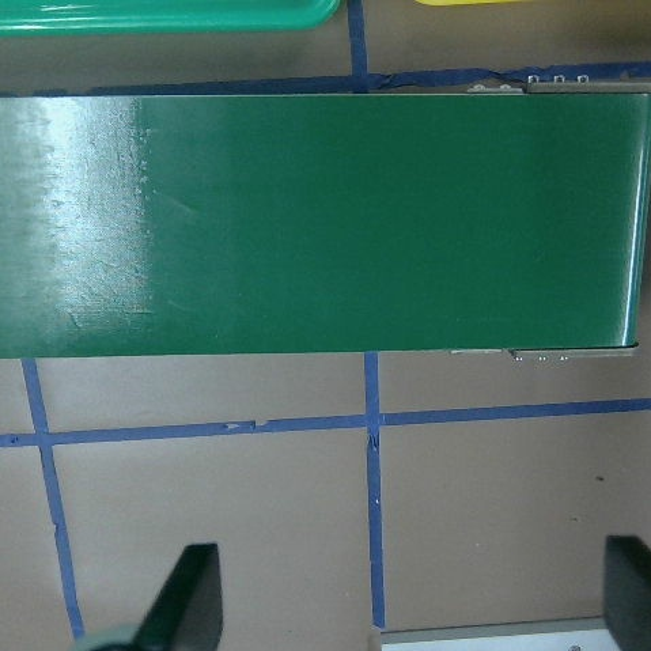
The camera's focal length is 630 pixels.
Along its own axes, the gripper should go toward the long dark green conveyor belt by 5.3 cm to the left and 9.4 cm up.
